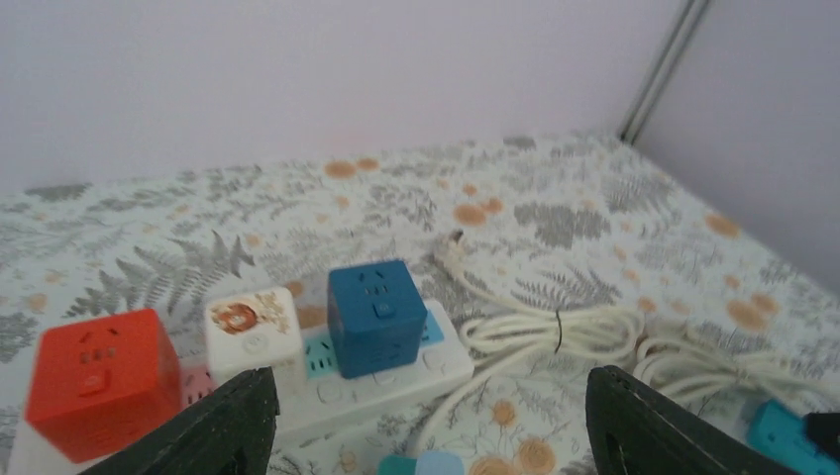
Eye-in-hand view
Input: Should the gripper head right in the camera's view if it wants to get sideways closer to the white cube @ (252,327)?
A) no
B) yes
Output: A
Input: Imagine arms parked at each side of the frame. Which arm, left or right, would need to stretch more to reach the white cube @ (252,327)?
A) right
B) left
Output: A
